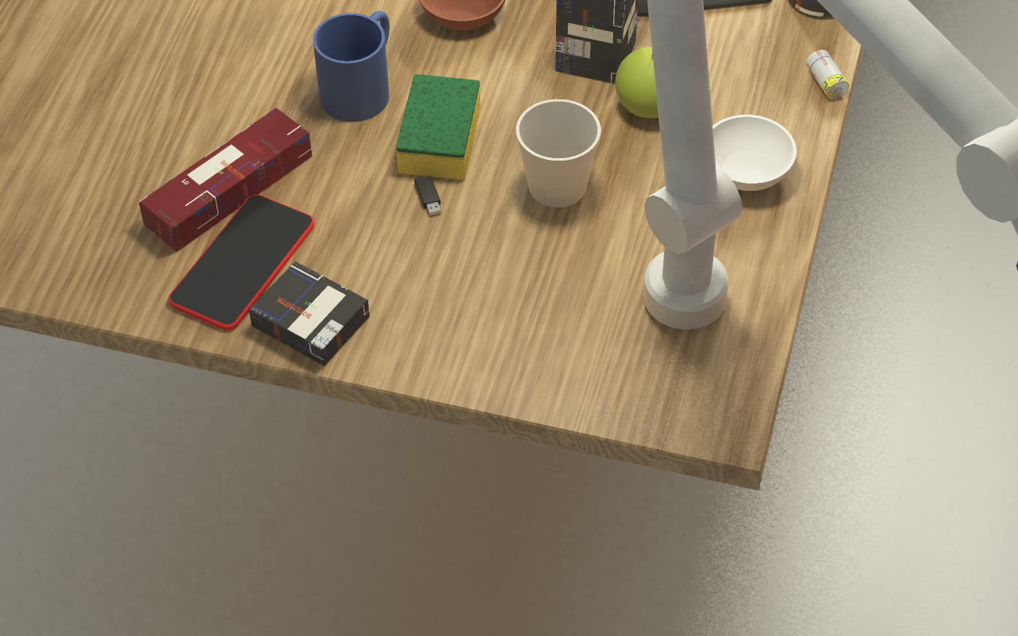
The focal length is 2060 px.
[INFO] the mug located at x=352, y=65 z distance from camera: 6.8 ft
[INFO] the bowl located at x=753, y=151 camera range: 6.9 ft
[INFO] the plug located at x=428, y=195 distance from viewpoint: 6.8 ft
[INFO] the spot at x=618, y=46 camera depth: 7.0 ft
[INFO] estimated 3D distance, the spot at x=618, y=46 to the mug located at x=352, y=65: 0.9 ft
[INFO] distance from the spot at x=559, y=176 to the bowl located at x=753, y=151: 0.7 ft
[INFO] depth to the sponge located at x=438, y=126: 6.8 ft
